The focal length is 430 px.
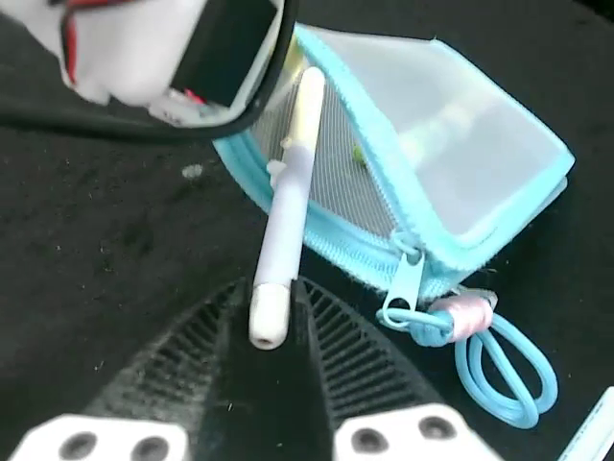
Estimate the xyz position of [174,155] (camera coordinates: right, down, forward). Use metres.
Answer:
(-0.087, -0.046, 0.263)

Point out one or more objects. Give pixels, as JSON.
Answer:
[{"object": "white pen", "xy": [288, 192]}]

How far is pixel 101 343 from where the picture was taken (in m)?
0.209

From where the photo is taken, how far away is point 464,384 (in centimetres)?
20.9

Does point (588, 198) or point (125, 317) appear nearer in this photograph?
point (125, 317)

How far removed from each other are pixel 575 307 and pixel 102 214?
0.866 feet

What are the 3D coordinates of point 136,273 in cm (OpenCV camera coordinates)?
(-9.4, 2.2, 22.7)

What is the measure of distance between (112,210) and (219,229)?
6.0cm

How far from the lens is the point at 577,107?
0.999 feet

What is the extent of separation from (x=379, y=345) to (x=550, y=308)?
17.5 centimetres

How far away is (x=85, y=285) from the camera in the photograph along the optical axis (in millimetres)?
222

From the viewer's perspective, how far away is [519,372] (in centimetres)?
21.8

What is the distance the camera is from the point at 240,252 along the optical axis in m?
0.237

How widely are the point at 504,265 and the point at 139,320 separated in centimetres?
19.7

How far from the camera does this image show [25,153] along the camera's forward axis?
255mm

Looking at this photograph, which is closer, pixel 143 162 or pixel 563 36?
pixel 143 162

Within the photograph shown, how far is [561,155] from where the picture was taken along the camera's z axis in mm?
268
